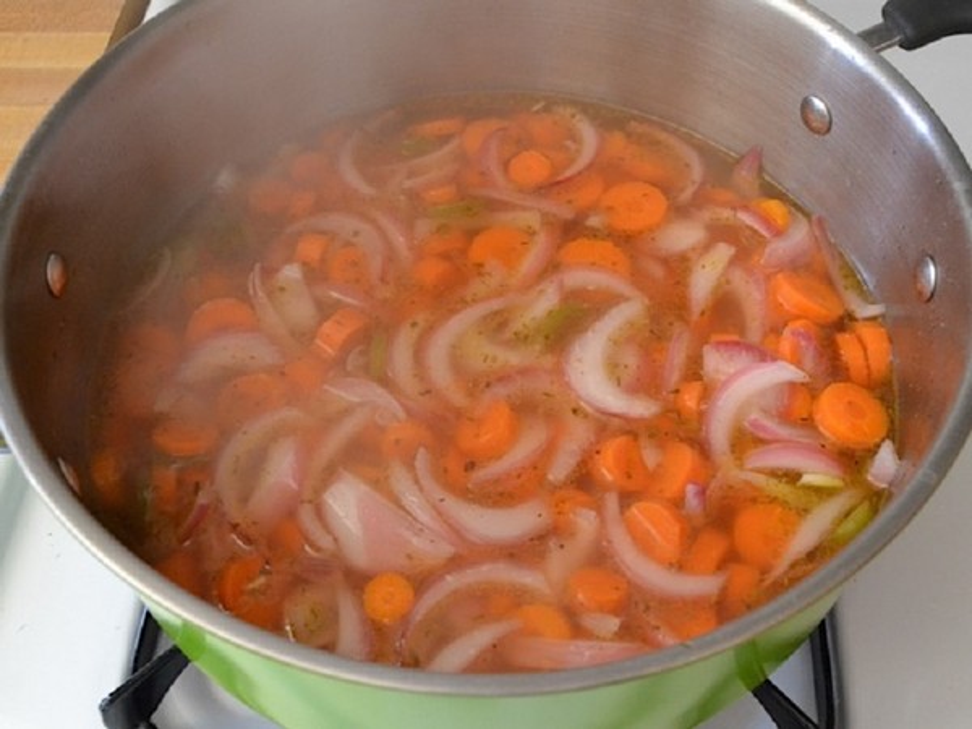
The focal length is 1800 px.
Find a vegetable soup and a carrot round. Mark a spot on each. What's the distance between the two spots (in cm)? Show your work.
Vegetable soup: pixel (496, 387), depth ≈ 60.6 cm
Carrot round: pixel (807, 297), depth ≈ 63.5 cm
Difference in the image plane ≈ 11.4 cm
Depth difference = 63.5 - 60.6 = 2.9 cm
Straight-line distance = sqrt(difference in the image plane^2 + depth difference^2) = sqrt(11.4^2 + 2.9^2) = 11.8 cm
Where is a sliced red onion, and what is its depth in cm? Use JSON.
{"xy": [475, 580], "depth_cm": 55.6}
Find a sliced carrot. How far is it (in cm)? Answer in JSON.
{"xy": [595, 255], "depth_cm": 64.9}
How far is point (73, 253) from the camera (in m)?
0.608
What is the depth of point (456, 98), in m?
0.710
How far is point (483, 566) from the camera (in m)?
0.559
